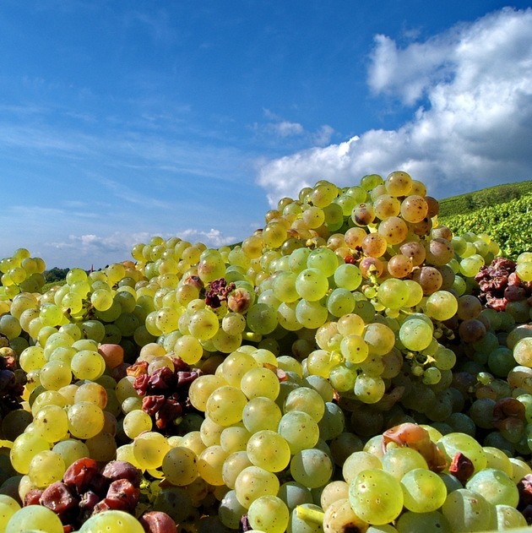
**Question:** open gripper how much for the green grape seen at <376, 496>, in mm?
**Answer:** 14 mm

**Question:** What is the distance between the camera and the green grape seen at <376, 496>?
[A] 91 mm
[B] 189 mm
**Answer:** [B]

